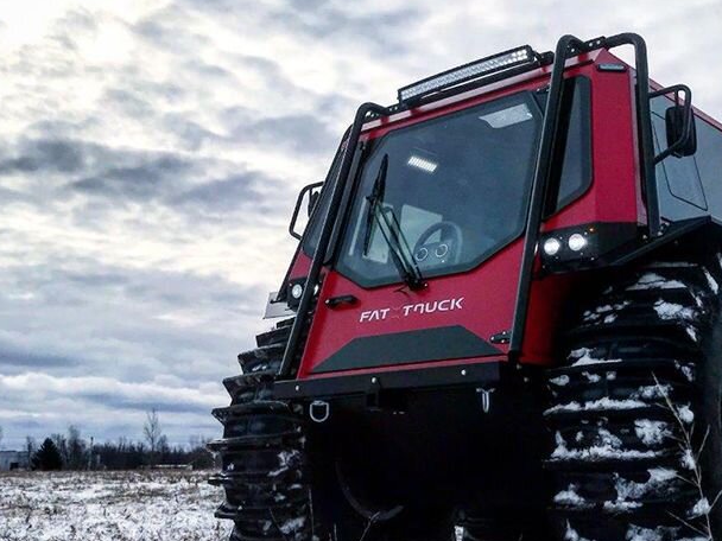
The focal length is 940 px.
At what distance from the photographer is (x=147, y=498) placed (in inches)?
661

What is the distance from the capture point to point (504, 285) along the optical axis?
4.77 metres

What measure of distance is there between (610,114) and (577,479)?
2.08 metres

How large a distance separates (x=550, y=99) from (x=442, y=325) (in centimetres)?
139

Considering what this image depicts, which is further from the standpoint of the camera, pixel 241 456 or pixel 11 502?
pixel 11 502

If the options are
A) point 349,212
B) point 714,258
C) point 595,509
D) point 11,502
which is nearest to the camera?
point 595,509

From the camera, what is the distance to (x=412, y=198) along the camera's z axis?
227 inches

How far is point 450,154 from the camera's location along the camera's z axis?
575 cm

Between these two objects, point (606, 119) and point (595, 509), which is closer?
point (595, 509)

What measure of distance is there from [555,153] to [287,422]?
216 centimetres

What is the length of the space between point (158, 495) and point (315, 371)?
13.6m

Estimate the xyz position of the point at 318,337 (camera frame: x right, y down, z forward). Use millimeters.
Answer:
(-243, 389, 5506)

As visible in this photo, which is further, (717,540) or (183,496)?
(183,496)

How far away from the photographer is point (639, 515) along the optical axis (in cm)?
396

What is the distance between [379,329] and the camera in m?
5.17

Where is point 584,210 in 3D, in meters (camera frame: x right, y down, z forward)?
(1.15, -0.31, 4.77)

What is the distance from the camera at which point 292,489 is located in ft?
17.9

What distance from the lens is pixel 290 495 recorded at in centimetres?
545

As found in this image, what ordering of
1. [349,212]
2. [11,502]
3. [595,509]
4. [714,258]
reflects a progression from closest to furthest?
[595,509] < [714,258] < [349,212] < [11,502]

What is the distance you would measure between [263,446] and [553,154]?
2373 millimetres

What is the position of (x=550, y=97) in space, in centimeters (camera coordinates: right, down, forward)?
(104, -95, 509)

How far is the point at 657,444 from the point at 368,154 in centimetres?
297

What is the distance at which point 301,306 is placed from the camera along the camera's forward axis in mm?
5514
